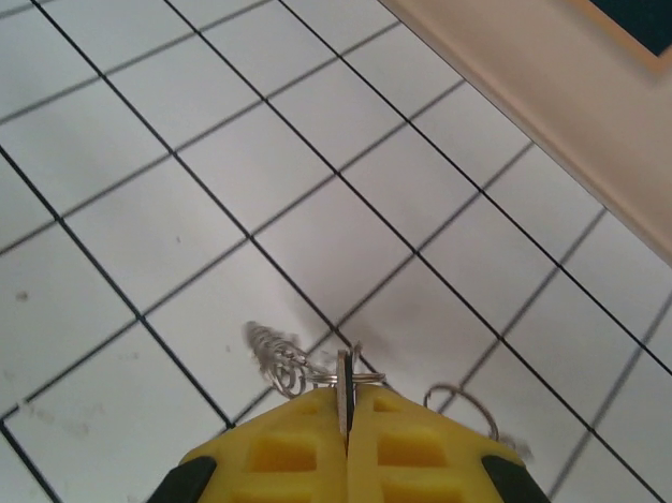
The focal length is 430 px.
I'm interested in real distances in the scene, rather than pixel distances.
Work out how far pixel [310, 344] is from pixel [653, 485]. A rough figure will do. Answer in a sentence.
Measured point to point, pixel [310, 344] and pixel [653, 485] are 292mm apart.
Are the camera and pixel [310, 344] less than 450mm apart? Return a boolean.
true
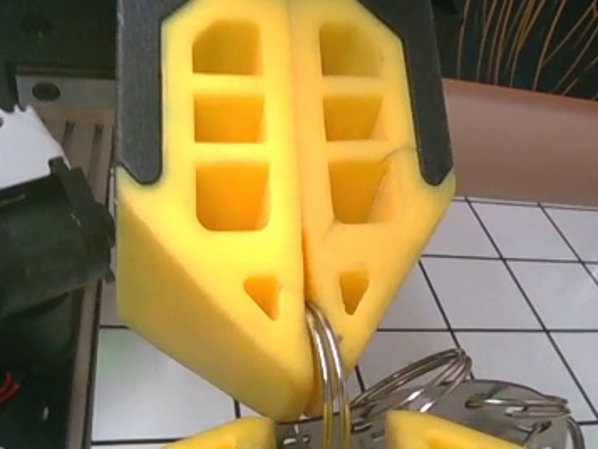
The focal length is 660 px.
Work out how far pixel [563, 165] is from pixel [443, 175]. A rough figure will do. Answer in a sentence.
Measured point to point, pixel [563, 165] and pixel [443, 175] are 828mm apart.
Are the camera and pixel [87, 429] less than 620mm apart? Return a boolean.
true
